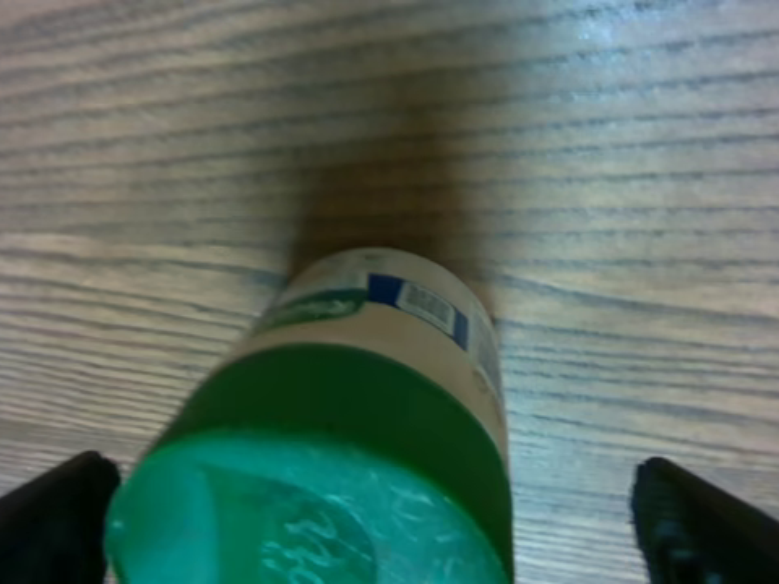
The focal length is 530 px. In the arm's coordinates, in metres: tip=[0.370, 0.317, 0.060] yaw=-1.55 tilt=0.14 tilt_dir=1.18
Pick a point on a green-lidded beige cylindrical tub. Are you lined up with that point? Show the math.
Green-lidded beige cylindrical tub: at (357, 404)
Going straight down, the gripper lands at: (415, 328)
Error right in the picture: about -0.003 m
Error up in the picture: about 0.024 m (measured parallel to the ground, though from here the point appears below the landing spot)
Picture right, in the arm's axes = (cos(yaw), sin(yaw)) = (cos(-1.55), sin(-1.55)) = (0.021, -1.000)
Picture up, in the arm's axes = (-sin(yaw), cos(yaw)) = (1.000, 0.021)
Move = error right * picture right + error up * picture up = -0.003 * (0.021, -1.000) + 0.024 * (1.000, 0.021) = (0.024, 0.004) m
New position = tip + move = (0.370, 0.317) + (0.024, 0.004) = (0.394, 0.321) m
Length of the move = sqrt(0.024^2 + 0.004^2) = 0.024 m
Lined up (within 0.02 m)? 0.024 >= 0.02, so no
